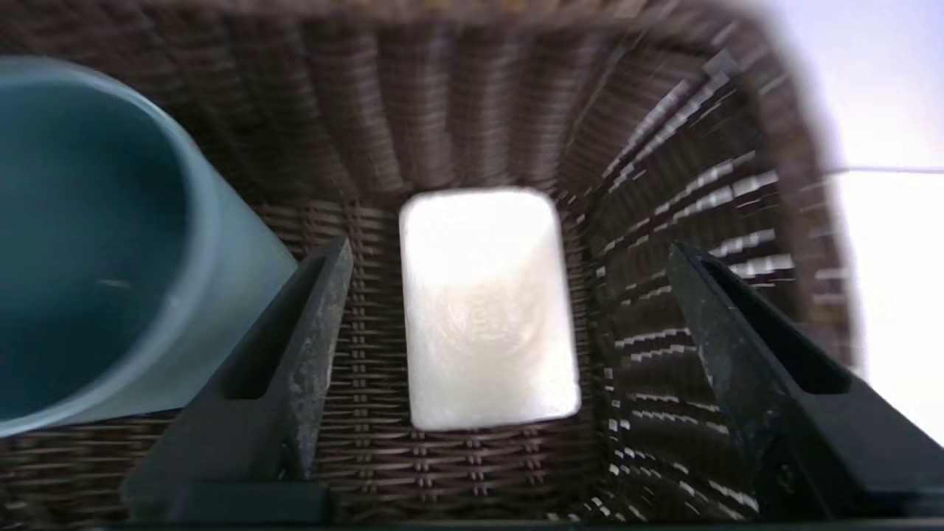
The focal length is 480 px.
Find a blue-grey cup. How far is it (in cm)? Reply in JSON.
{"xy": [96, 243], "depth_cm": 14.3}
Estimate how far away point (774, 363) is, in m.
0.079
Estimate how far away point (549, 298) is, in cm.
17.6
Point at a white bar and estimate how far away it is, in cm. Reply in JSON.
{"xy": [487, 310], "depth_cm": 17.2}
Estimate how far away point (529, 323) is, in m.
0.172
